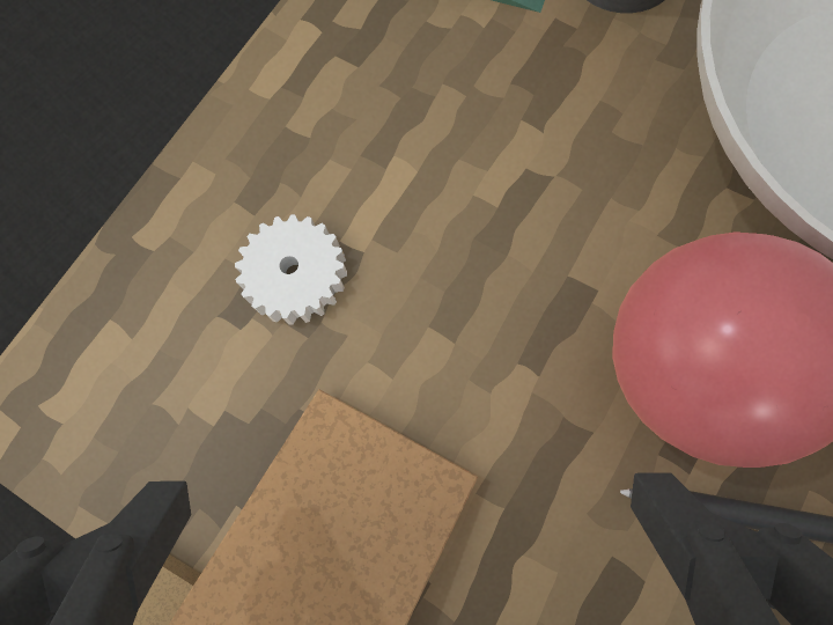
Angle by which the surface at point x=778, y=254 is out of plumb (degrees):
54
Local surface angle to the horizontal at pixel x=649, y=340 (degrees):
63
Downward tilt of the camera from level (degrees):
75
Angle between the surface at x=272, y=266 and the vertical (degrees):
90
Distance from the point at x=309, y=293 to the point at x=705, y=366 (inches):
4.9
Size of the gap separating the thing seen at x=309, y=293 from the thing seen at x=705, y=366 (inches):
3.6
